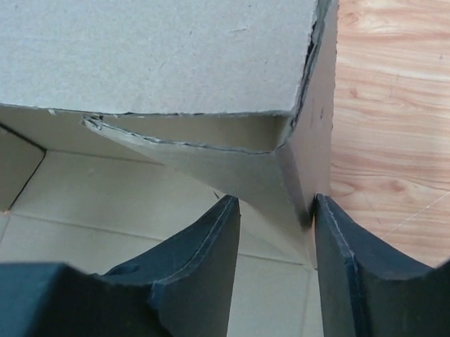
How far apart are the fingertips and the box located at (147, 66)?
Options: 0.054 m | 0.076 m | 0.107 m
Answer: 0.076 m
